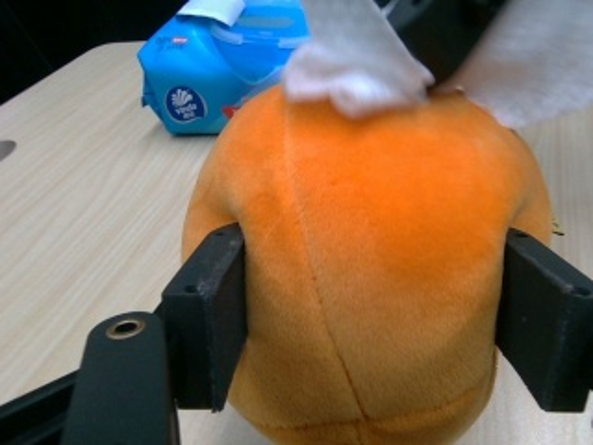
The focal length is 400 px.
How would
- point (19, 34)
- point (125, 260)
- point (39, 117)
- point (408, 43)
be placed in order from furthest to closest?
point (19, 34) → point (39, 117) → point (125, 260) → point (408, 43)

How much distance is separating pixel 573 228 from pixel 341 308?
181mm

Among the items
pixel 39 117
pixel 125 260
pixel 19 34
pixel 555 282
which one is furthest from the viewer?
pixel 19 34

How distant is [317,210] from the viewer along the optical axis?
0.075 meters

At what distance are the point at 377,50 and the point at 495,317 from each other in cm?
6.3

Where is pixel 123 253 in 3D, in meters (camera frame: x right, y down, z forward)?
(-0.105, 0.019, 0.253)

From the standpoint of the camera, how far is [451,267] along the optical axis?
0.072m

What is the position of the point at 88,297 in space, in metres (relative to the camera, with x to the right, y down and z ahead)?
(-0.115, 0.042, 0.233)

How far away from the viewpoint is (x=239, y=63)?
0.916 ft

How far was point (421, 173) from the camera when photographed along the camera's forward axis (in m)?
0.076

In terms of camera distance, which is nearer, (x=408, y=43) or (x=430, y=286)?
(x=430, y=286)

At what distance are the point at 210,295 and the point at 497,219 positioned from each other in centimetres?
5.7

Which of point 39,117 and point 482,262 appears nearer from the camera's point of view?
point 482,262

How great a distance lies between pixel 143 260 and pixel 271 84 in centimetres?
14.0

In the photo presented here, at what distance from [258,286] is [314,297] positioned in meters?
0.012

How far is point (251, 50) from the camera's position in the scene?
281mm

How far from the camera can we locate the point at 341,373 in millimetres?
73

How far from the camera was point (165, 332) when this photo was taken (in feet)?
0.222

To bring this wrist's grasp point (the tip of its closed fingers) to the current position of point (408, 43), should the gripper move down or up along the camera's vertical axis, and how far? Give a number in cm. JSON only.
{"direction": "up", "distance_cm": 5.2}

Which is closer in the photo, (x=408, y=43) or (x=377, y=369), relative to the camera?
(x=377, y=369)

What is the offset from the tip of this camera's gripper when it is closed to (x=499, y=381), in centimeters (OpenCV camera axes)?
(6.1, 5.5, 4.0)

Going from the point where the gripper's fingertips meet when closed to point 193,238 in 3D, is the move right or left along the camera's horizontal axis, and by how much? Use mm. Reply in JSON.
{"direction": "left", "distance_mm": 44}

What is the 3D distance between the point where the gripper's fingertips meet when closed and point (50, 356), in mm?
182

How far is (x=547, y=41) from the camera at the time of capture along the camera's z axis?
0.104 meters

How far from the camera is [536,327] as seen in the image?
69 mm

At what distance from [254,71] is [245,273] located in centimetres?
22.5

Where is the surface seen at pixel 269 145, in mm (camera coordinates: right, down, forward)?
(-5, -16, 83)
